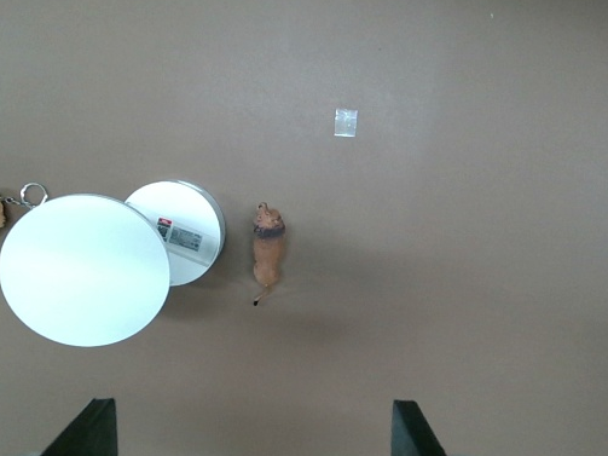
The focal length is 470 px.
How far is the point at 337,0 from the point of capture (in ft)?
1.678

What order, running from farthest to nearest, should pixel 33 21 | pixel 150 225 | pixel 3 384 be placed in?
pixel 3 384
pixel 33 21
pixel 150 225

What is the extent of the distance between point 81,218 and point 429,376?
45.0cm

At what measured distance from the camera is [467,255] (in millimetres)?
560

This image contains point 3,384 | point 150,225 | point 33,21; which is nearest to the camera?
point 150,225

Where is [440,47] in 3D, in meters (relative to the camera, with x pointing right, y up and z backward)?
(0.150, 0.198, -0.522)

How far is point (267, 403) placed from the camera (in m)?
0.583

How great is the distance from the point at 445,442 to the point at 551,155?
374 mm

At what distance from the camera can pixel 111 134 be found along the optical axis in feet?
1.728

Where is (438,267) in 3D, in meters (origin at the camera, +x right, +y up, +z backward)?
(0.159, -0.048, -0.562)

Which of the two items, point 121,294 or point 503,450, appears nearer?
point 121,294

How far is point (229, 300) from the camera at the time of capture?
1.841ft

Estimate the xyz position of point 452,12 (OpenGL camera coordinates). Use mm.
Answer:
(161, 234, -517)

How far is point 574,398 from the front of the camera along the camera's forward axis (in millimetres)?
592

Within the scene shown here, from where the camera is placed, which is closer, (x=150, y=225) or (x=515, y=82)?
(x=150, y=225)

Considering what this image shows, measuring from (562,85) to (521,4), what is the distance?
100 millimetres

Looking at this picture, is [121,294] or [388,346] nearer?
[121,294]

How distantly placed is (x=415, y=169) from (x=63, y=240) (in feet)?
1.238

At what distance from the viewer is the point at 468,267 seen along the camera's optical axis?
563 millimetres

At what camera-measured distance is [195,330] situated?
566mm

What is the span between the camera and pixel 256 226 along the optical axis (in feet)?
1.591

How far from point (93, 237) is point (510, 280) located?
1.530 ft

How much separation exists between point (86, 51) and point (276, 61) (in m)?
0.212
